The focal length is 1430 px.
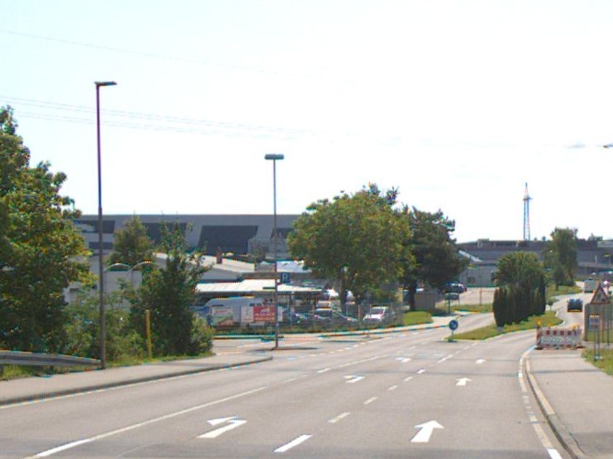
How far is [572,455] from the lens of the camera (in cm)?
1705

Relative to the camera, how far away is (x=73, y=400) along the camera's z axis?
93.6 ft

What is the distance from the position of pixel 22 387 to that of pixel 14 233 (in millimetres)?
10325

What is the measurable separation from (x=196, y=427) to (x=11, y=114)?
22.4 metres

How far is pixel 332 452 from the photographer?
56.5 feet

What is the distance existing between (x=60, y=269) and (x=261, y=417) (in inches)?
743

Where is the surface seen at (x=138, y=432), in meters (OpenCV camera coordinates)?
(-2.35, 2.74, 20.25)

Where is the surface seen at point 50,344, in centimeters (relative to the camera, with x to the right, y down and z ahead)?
(-773, 334, 4394)

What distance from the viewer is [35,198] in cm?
4124

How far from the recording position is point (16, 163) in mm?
40753

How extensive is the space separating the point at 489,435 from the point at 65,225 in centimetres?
2283

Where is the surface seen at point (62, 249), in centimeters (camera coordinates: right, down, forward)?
(-689, 57, 4136)

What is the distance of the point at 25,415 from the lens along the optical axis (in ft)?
78.7

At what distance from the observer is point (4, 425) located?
21.6 m

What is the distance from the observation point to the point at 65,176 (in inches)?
1686

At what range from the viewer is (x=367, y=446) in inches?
716
